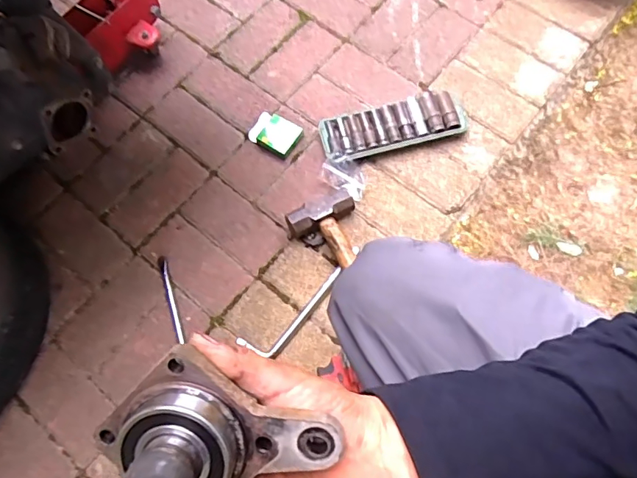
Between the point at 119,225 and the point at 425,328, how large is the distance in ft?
2.054

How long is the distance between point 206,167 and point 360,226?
314 millimetres

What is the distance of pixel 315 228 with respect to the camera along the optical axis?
2.735 feet

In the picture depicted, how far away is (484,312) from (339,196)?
406 mm

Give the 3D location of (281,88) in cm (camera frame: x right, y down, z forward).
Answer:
(-7.5, -30.2, 97.2)

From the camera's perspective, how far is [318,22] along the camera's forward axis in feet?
3.373

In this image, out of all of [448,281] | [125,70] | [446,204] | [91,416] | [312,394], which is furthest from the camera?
[125,70]

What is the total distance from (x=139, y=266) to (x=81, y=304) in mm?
116

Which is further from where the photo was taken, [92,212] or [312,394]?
[92,212]

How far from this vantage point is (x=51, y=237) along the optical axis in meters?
0.888

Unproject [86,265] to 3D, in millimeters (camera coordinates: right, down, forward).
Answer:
(-412, 46, 860)

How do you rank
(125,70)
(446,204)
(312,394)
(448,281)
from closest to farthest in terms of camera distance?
(312,394) < (448,281) < (446,204) < (125,70)

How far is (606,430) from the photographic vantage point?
29.2cm

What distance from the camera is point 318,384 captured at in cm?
27.6

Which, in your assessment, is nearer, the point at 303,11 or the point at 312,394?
the point at 312,394

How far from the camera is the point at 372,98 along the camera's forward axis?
0.963 metres

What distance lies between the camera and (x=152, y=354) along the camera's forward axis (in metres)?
0.805

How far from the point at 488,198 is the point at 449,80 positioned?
0.842 ft

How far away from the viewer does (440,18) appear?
1029 millimetres

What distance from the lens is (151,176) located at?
0.921 metres

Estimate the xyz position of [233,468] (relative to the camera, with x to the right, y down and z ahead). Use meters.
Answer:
(-0.045, 0.123, 0.259)

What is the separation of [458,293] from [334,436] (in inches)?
10.36

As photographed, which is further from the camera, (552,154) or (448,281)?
(552,154)
